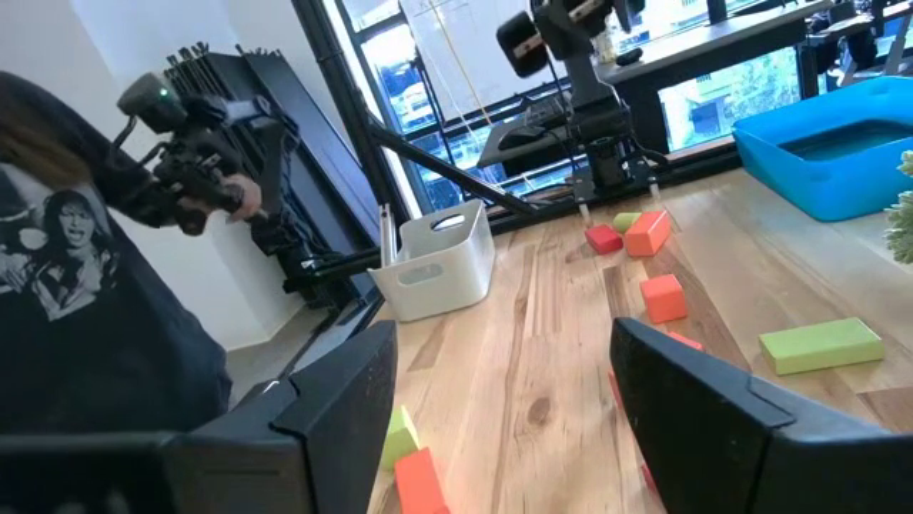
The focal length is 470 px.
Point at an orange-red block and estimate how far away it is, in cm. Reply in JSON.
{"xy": [648, 233], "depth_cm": 51.6}
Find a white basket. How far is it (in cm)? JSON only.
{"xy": [435, 280], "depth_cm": 55.7}
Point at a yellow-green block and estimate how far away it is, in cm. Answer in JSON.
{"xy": [835, 343], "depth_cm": 29.9}
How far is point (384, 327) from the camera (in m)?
0.100
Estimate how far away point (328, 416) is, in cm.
6.6
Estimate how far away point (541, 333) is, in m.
0.462
